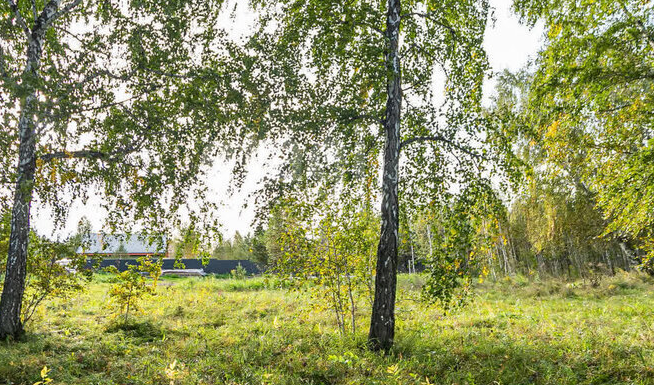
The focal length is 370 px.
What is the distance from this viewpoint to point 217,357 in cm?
582

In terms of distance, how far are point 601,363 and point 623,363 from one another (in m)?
0.25

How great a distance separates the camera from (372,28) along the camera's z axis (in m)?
6.69

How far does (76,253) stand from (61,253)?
0.26 metres

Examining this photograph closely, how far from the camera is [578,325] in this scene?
876 cm

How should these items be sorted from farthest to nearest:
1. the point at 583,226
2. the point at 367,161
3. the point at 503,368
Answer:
the point at 583,226 > the point at 367,161 > the point at 503,368

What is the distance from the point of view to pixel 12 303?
620cm

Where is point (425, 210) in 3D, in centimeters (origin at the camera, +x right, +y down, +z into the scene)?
(167, 33, 673)

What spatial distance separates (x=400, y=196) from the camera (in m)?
6.77

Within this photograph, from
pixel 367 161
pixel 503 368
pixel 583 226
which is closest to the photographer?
pixel 503 368

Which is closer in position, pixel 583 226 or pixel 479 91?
pixel 479 91

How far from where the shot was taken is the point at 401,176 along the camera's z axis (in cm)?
687

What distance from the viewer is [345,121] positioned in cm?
638

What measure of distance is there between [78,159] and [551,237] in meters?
19.5

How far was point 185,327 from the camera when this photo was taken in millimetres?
8087

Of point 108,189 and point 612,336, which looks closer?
point 108,189

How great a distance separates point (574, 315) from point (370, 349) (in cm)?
683

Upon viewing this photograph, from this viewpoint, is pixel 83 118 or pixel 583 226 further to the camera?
pixel 583 226

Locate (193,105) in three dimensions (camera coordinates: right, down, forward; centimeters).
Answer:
(-237, -151, 617)

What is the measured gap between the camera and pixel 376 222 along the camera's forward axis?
7302 millimetres

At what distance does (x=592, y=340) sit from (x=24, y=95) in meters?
10.3

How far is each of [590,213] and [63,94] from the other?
79.6 feet

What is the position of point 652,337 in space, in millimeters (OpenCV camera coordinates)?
(5810, 2650, 7353)
